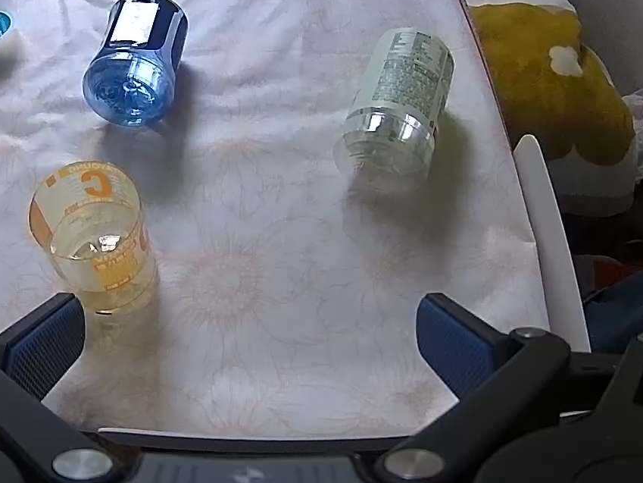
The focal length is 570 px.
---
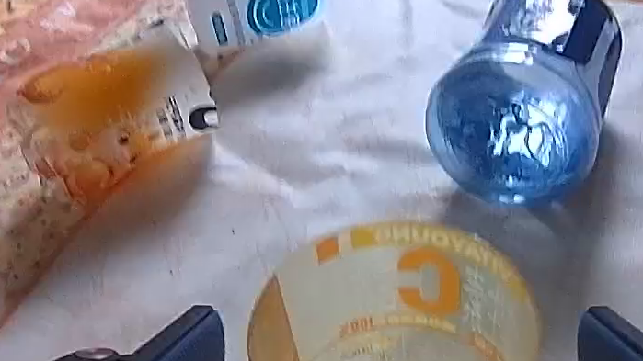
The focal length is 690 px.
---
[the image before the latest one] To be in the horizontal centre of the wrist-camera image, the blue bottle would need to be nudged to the right.
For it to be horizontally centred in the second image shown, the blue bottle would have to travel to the left.
